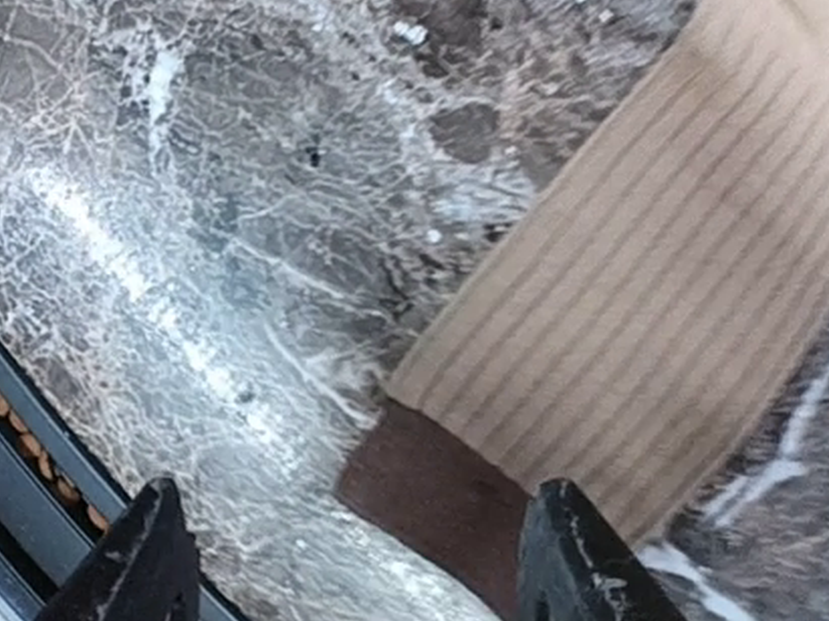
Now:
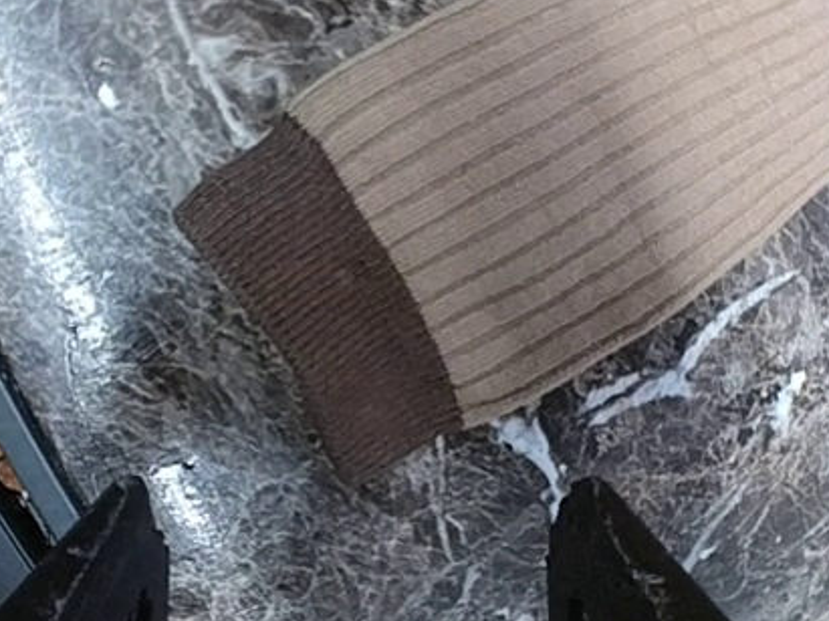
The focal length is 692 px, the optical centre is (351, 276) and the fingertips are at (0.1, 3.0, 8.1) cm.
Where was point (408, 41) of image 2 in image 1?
[460, 308]
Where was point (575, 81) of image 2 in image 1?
[604, 275]
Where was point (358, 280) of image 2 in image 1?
[484, 496]
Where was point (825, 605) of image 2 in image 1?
out of view
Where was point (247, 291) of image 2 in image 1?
[403, 531]
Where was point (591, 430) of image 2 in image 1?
[717, 532]
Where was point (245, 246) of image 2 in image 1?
[391, 502]
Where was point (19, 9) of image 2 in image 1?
[165, 377]
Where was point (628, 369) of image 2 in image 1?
[733, 475]
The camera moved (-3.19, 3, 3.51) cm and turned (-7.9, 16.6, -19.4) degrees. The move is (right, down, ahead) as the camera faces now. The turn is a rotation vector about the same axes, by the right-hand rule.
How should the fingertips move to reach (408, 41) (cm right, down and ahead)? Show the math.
Match in image 1: (460, 308)
Lens distortion: small
With the camera's turn undone = (460, 308) rotated by (7.9, -16.6, 19.4) degrees = (261, 214)
Disparity in y = 214 - 41 = 173 px
Pixels from centre = 214 - 276 = -62 px
Depth = (focal length * move down - pixels from centre * move ahead) / disparity = (692 * 3 - (-62) * 3.51) / 173 = (2076 - (-217.62)) / 173 = 2293.62 / 173 = 13.3 cm
Right of the camera ~ 1.1 cm
Down from the camera ~ -4.7 cm
From the fingertips = (right, down, depth) - fingertips = (1.1, -4.7, 13.3) - (0.1, 3.0, 8.1) = (1.0, -7.7, 5.2) cm
Is that point where the fingertips would close? no
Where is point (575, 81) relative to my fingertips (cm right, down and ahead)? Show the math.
Match in image 1: (604, 275)
Lens distortion: noticeable, but triangulation still works here
With the camera's turn undone = (604, 275) rotated by (7.9, -16.6, 19.4) degrees = (399, 230)
Disparity in x = 399 - 575 = -176 px
Pixels from centre = 399 - 351 = 48 px
Depth = (focal length * move right - pixels from centre * move ahead) / disparity = (692 * (-3.19) - 48 * 3.51) / (-176) = (-2207.48 - 168.48) / (-176) = -2375.96 / (-176) = 13.5 cm
Right of the camera ~ 4.7 cm
Down from the camera ~ -4.0 cm
From the fingertips = (right, down, depth) - fingertips = (4.7, -4.0, 13.5) - (0.1, 3.0, 8.1) = (4.6, -7.0, 5.4) cm
Is that point where the fingertips would close? no
